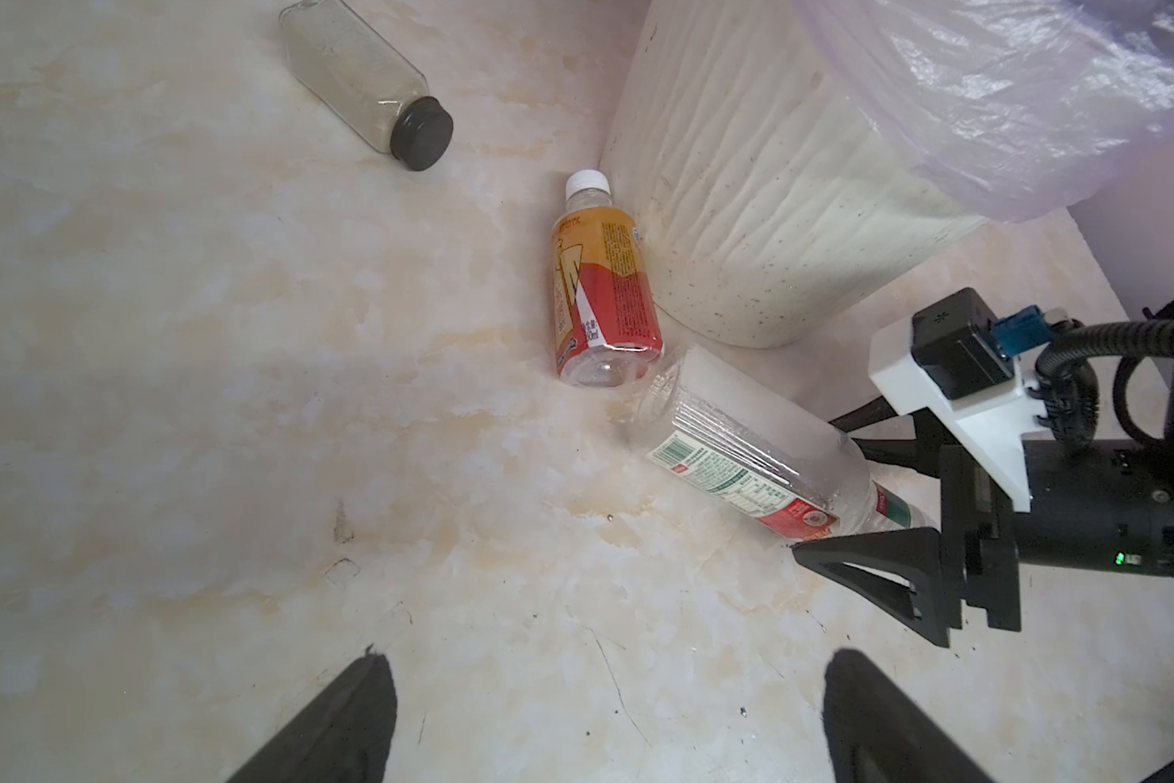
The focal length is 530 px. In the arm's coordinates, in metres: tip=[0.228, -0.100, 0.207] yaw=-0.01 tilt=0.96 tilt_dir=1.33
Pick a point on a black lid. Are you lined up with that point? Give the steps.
Black lid: at (423, 126)
Going straight down, the gripper lands at: (479, 676)
Error right in the picture ~ -0.066 m
Error up in the picture ~ 0.284 m
Picture right, in the arm's axes = (cos(yaw), sin(yaw)) = (cos(-0.01), sin(-0.01)) = (1.000, -0.010)
Picture up, in the arm's axes = (-sin(yaw), cos(yaw)) = (0.010, 1.000)
Move = error right * picture right + error up * picture up = -0.066 * (1.000, -0.010) + 0.284 * (0.010, 1.000) = (-0.063, 0.285) m
New position = tip + move = (0.228, -0.100) + (-0.063, 0.285) = (0.165, 0.185) m
Length of the move = sqrt((-0.063)**2 + 0.285**2) = 0.292 m
Lined up (within 0.02 m)? 0.292 >= 0.02, so no
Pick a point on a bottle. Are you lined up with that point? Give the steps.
Bottle: at (350, 67)
Going straight down, the gripper lands at: (479, 676)
Error right in the picture ~ -0.113 m
Error up in the picture ~ 0.310 m
Picture right, in the arm's axes = (cos(yaw), sin(yaw)) = (cos(-0.01), sin(-0.01)) = (1.000, -0.010)
Picture up, in the arm's axes = (-sin(yaw), cos(yaw)) = (0.010, 1.000)
Move = error right * picture right + error up * picture up = -0.113 * (1.000, -0.010) + 0.310 * (0.010, 1.000) = (-0.110, 0.311) m
New position = tip + move = (0.228, -0.100) + (-0.110, 0.311) = (0.118, 0.211) m
Length of the move = sqrt((-0.110)**2 + 0.311**2) = 0.330 m
Lined up (within 0.02 m)? 0.330 >= 0.02, so no
